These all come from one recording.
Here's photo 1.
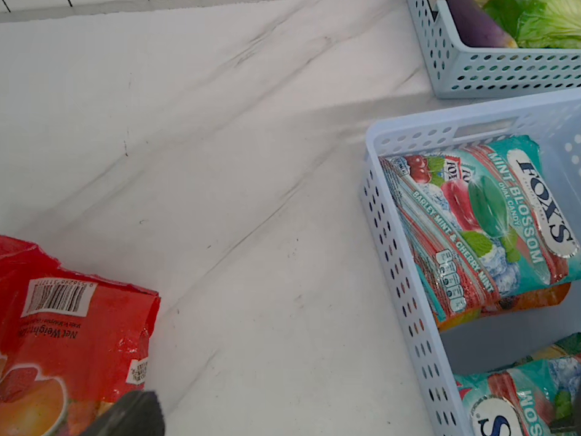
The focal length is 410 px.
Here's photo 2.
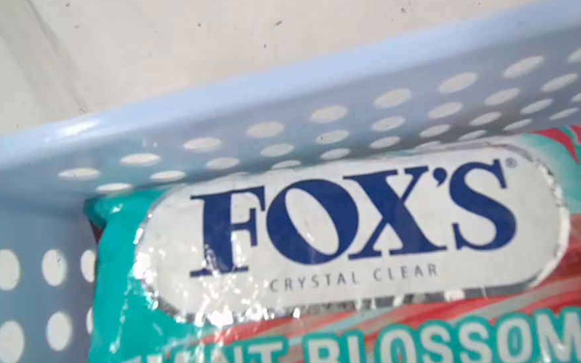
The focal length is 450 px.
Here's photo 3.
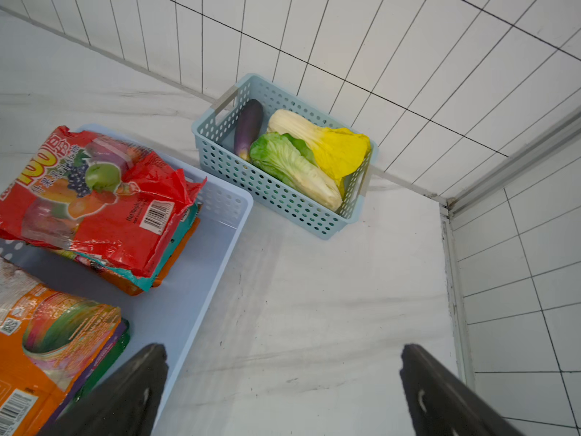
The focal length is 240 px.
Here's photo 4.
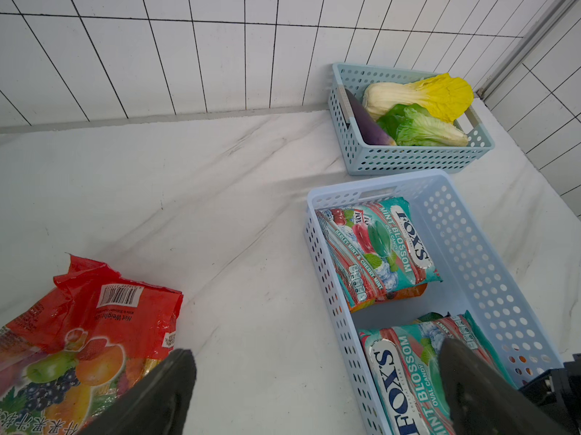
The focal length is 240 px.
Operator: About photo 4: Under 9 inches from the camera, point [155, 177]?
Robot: no
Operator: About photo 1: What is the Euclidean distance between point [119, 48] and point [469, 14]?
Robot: ~14.3 inches
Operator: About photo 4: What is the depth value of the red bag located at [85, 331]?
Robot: ~10.0 inches
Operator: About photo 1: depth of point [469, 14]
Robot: ~15.9 inches
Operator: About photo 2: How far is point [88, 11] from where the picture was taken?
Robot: ~7.5 inches
